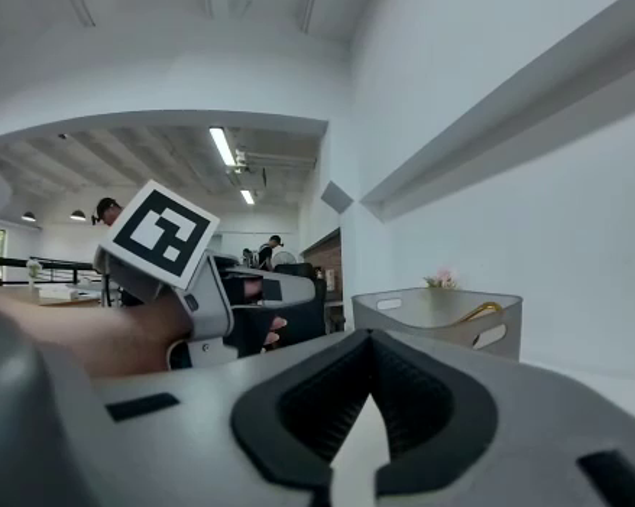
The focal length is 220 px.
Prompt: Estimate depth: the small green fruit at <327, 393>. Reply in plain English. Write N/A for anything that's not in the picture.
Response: N/A

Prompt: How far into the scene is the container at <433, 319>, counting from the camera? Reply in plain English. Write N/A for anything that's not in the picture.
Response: It's 0.59 m away.

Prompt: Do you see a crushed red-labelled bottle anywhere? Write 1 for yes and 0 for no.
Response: 0

